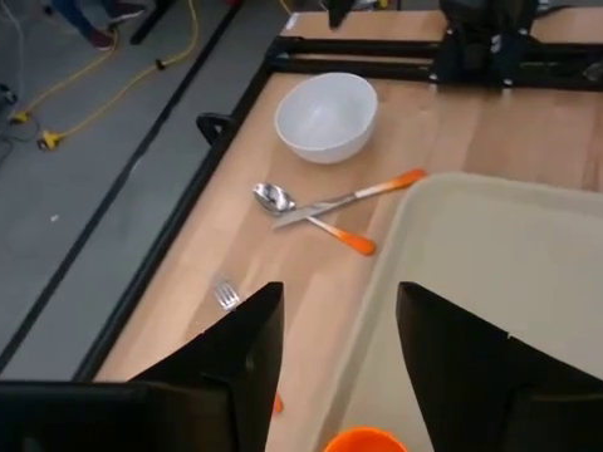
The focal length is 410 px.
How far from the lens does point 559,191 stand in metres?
0.50

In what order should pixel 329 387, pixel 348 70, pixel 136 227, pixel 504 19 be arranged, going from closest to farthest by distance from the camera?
pixel 329 387 → pixel 504 19 → pixel 348 70 → pixel 136 227

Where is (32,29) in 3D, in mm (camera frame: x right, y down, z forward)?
(-2313, -1687, 3397)

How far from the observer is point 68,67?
9.474ft

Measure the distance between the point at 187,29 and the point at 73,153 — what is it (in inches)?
43.97

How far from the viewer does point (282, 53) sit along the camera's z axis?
792mm

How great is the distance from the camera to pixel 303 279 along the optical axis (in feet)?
1.81

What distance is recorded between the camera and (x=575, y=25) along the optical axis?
640 millimetres

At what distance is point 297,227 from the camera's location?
596 millimetres

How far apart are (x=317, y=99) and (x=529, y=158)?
31.8 centimetres

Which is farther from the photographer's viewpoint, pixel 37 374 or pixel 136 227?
pixel 136 227

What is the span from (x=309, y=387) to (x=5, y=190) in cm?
261.9

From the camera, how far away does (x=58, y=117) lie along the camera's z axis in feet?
8.48

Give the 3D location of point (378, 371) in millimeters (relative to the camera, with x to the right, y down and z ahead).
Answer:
(87, 165, 461)

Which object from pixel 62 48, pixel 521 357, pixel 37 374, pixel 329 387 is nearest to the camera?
pixel 521 357

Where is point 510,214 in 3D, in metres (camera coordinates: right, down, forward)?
(0.263, -0.015, 0.516)

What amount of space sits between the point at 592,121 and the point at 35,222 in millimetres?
2409

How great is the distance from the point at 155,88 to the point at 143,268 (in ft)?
7.00

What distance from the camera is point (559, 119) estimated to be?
569 mm

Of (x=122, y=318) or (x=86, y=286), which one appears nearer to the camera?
(x=122, y=318)

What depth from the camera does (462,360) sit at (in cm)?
6.9

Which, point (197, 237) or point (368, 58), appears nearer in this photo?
point (197, 237)

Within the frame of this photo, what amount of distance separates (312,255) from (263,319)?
1.603 feet
